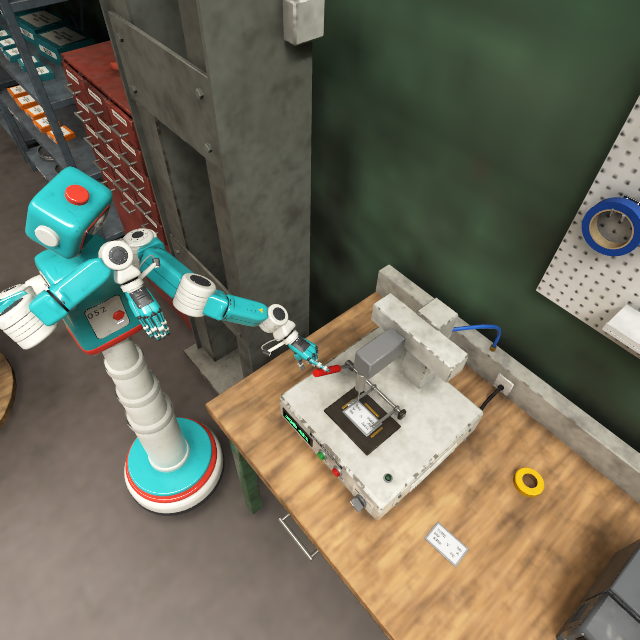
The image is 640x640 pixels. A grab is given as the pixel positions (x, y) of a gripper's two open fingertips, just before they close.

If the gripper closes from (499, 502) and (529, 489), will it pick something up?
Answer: No

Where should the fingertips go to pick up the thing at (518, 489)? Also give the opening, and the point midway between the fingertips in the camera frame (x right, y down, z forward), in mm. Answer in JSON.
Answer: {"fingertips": [[512, 470], [542, 496]], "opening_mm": 90, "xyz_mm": [526, 413, 1251]}

